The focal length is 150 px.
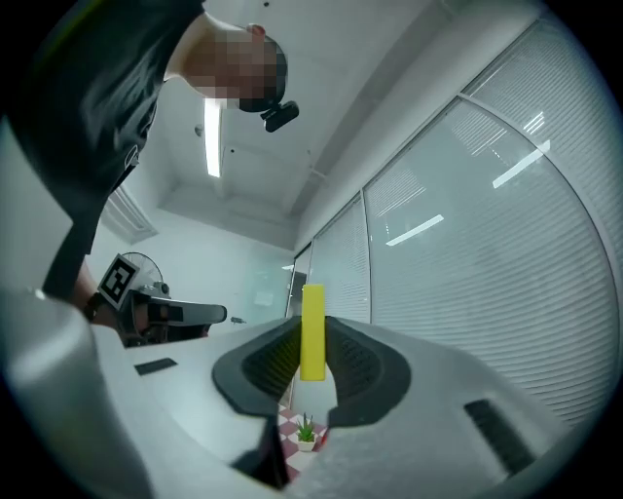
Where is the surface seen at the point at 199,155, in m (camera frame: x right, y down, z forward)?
(-1.972, -1.551, 1.921)

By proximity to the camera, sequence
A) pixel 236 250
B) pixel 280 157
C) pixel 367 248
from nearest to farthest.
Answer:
1. pixel 367 248
2. pixel 280 157
3. pixel 236 250

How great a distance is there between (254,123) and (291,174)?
40.23 inches

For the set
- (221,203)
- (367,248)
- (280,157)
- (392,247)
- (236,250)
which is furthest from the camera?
(221,203)

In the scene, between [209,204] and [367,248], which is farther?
[209,204]

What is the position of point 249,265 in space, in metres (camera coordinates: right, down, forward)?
(-1.058, 0.349, 2.329)

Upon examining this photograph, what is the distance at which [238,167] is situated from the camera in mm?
2238

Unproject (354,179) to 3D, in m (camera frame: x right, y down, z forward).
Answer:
(0.444, -0.685, 1.435)

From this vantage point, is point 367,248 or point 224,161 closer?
point 367,248

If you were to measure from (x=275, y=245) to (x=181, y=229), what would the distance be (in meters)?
1.76

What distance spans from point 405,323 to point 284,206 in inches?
111.18

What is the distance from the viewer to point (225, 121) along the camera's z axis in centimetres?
150.9

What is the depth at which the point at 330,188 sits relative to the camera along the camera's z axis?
206.6cm

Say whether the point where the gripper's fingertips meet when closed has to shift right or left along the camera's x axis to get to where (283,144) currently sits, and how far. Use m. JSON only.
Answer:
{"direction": "left", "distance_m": 0.420}

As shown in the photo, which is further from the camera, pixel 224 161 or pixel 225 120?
pixel 224 161

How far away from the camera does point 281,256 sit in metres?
2.66

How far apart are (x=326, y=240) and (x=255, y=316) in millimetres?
1601

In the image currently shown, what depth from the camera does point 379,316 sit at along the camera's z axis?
72.4 cm

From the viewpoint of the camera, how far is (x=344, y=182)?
1.66 m

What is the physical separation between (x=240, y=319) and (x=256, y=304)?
32.6 cm

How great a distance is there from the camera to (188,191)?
7.797 feet

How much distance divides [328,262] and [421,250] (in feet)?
3.17

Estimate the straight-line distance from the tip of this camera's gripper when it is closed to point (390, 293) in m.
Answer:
0.76

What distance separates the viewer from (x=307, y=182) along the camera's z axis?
2570 mm

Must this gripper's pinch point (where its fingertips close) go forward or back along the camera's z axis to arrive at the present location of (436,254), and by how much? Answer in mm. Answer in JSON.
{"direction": "forward", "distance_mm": 426}

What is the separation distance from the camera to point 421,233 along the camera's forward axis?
0.64 meters

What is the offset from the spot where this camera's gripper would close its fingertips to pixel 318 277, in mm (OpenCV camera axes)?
(75, 304, 1475)
